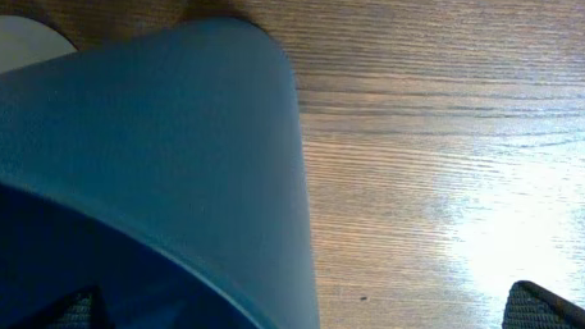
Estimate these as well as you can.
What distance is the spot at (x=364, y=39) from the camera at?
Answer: 19.1 cm
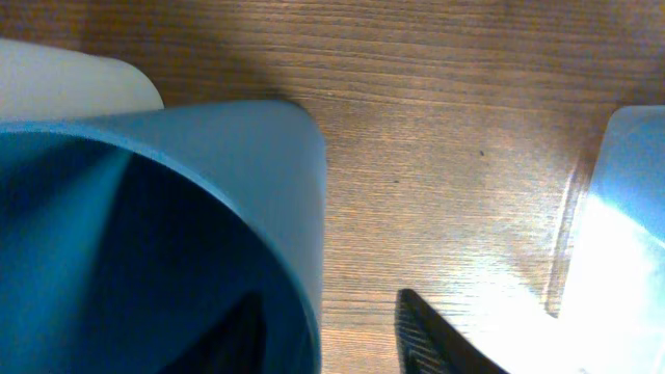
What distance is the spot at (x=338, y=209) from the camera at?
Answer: 23.5 cm
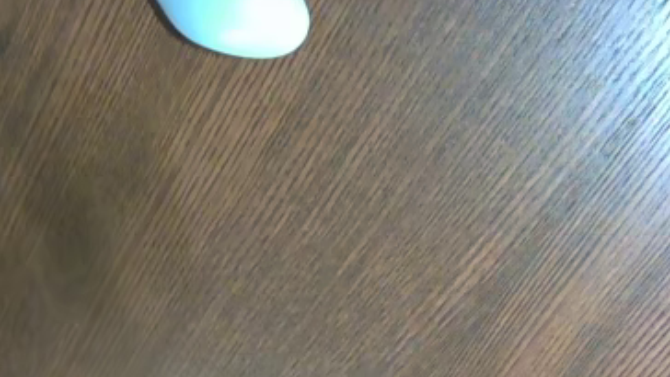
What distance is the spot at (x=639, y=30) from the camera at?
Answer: 20.4 cm
